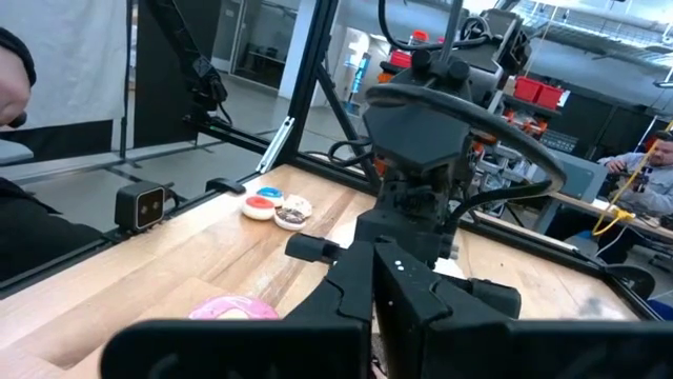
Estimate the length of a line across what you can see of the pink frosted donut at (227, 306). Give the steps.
Actual size ≈ 6.2 cm
Opposite edges: (198, 307), (272, 307)
Size in pixels = 272 - 198 = 74 px
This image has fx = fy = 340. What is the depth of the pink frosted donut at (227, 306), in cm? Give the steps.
Distance = focal length × actual size / size in pixels = 340 × 6.2 / 74 = 28.5 cm
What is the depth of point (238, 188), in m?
0.572
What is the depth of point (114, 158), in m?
2.345
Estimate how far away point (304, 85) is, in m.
0.736
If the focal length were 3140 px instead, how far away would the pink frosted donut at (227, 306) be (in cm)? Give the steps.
Distance = focal length × actual size / size in pixels = 3140 × 6.2 / 74 = 263.1 cm
